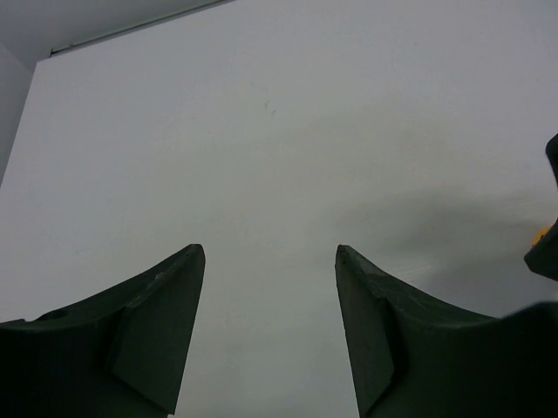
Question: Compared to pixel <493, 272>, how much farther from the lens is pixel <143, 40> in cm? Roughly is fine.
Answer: 24

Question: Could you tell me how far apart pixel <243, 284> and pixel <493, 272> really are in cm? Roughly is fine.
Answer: 20

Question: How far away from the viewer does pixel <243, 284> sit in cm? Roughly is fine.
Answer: 30

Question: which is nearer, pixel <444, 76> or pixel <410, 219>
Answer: pixel <410, 219>

